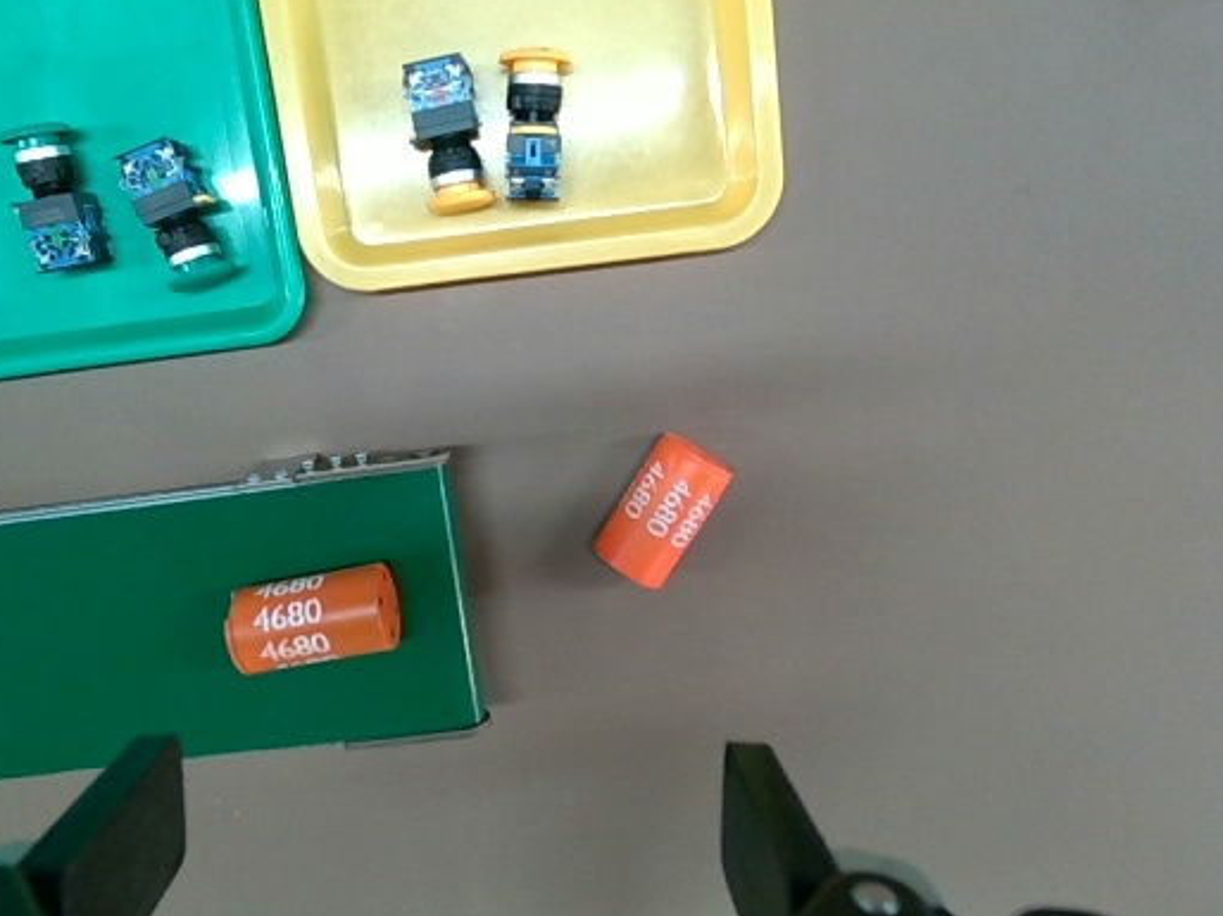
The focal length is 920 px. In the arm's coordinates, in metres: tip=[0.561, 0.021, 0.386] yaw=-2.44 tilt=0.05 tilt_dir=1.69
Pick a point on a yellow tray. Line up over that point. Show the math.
Yellow tray: pixel (672, 70)
Going straight down, the gripper lands at: (516, 426)
Offset right in the image: about 0.089 m
Offset up in the image: about 0.200 m
Image right, in the arm's axes = (cos(yaw), sin(yaw)) = (cos(-2.44), sin(-2.44)) = (-0.764, -0.645)
Image up, in the arm's axes = (-sin(yaw), cos(yaw)) = (0.645, -0.764)
Move = offset right * image right + offset up * image up = 0.089 * (-0.764, -0.645) + 0.200 * (0.645, -0.764) = (0.061, -0.210) m
Target = tip + move = (0.561, 0.021) + (0.061, -0.210) = (0.622, -0.189) m
Distance to move = sqrt(0.061^2 + (-0.210)^2) = 0.219 m
Lined up already (within 0.02 m)? 0.219 >= 0.02, so no
